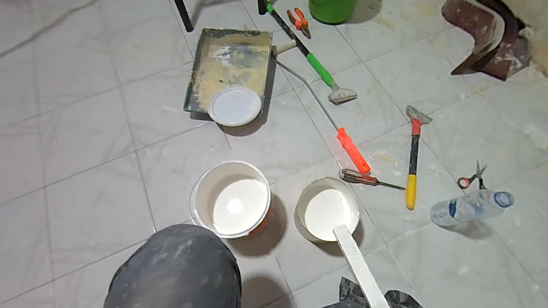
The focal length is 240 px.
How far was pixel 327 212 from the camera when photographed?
2.136 feet

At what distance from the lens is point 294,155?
2.660 feet

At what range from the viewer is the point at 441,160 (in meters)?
0.78

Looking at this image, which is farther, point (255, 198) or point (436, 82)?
point (436, 82)

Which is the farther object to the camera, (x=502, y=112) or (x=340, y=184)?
(x=502, y=112)

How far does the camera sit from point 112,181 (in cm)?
78.4

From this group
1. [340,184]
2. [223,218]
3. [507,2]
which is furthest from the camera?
[507,2]

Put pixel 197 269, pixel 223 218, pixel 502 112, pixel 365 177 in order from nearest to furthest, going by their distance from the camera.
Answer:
1. pixel 197 269
2. pixel 223 218
3. pixel 365 177
4. pixel 502 112

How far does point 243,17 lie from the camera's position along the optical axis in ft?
3.62

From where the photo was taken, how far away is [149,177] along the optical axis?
0.79 m

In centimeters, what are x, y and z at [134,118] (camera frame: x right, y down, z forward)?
(-52.5, -13.5, 89.8)

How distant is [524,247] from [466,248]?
0.16m

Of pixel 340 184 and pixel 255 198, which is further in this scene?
pixel 255 198

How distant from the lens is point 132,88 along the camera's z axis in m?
0.94

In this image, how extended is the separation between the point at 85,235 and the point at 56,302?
196 mm

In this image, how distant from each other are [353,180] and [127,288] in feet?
2.07

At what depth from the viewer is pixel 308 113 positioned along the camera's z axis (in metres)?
0.87

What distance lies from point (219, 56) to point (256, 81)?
0.22 meters

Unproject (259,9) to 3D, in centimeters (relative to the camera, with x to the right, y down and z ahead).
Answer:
(-6.8, -66.4, 109.5)

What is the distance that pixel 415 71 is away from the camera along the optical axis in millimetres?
930

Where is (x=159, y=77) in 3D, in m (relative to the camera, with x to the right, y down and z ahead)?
(-0.462, -0.308, 0.963)

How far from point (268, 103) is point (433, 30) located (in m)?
0.80

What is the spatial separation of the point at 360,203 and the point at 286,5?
0.94 m
